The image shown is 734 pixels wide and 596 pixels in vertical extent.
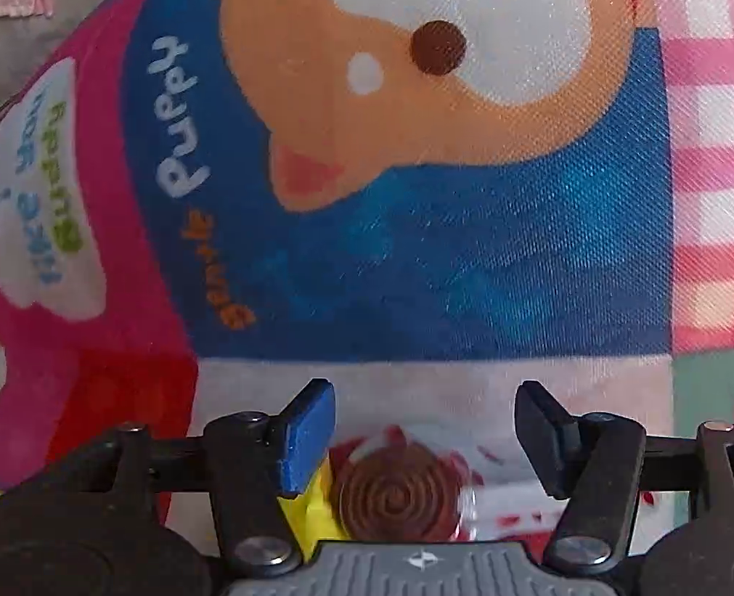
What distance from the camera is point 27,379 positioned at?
0.30 metres

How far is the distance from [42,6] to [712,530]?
1148mm

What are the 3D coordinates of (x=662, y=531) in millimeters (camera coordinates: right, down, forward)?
(87, 73, 137)

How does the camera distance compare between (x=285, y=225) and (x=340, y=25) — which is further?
(x=285, y=225)

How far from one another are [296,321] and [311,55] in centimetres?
10.0

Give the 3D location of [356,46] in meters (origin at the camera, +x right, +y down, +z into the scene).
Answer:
(-0.004, -0.078, 0.156)

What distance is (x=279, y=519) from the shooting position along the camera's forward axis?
0.218 ft

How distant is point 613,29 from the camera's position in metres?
0.12

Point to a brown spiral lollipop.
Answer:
(396, 499)

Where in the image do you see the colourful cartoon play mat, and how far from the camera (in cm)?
(487,246), 16.8 cm

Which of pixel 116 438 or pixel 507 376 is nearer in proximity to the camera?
pixel 116 438

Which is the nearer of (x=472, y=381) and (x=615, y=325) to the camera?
(x=615, y=325)

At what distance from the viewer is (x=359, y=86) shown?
0.16 meters

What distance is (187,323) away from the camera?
0.781 ft

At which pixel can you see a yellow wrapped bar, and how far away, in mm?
(309, 515), 176 mm

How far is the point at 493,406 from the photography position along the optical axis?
18.2 centimetres

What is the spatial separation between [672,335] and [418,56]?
12.3cm

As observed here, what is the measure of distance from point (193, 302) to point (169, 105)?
0.276ft

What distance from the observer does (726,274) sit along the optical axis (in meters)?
0.15

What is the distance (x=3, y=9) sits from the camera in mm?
784
